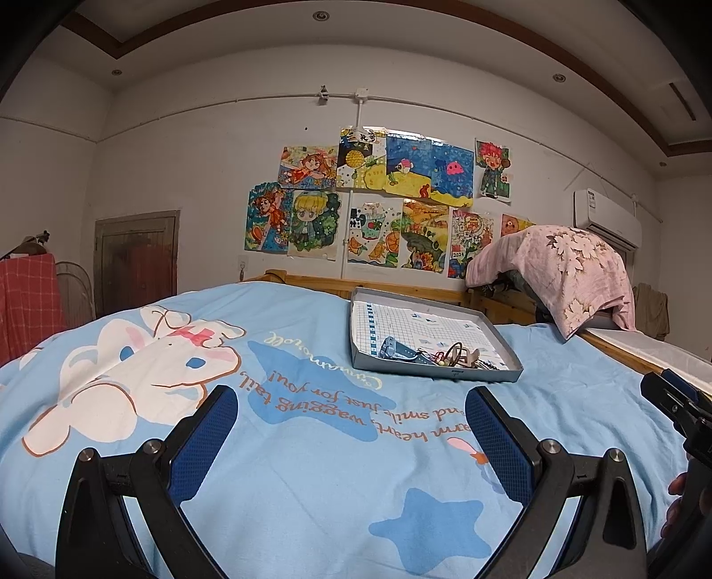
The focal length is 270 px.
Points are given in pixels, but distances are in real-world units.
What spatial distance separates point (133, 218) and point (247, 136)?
0.969 m

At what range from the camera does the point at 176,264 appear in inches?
55.63

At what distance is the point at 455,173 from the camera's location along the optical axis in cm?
129.7

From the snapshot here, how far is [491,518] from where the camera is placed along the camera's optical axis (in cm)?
15.5

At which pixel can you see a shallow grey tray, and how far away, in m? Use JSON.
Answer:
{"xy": [485, 377], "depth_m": 0.459}

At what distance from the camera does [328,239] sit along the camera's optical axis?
1.382 m

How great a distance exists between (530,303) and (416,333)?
2.181ft

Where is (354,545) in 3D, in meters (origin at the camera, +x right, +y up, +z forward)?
(0.002, -0.161, 0.138)

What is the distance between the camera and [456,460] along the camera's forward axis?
233mm

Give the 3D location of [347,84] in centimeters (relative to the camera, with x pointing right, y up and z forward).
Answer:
(-2.4, 130.2, 118.6)

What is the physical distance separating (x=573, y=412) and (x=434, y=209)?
126.0 cm

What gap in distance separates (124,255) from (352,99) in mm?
1801

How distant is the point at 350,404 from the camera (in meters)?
0.326

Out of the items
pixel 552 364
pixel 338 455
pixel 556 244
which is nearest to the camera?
pixel 338 455

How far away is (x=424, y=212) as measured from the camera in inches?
53.03

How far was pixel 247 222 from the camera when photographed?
136.4cm

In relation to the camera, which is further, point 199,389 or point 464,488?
point 199,389

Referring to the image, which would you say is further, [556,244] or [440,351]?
[556,244]
